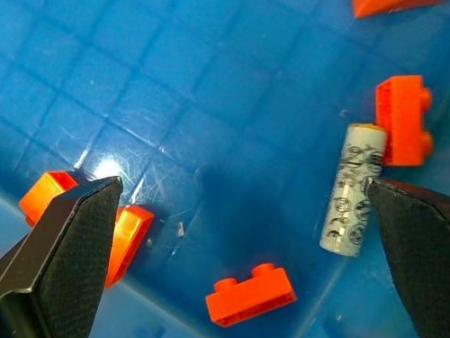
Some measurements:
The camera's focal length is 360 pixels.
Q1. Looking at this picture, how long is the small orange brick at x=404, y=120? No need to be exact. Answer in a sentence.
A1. End to end, the small orange brick at x=404, y=120 spans about 3 centimeters.

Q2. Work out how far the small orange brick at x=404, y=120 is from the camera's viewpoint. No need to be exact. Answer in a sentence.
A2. The depth of the small orange brick at x=404, y=120 is 12 centimeters.

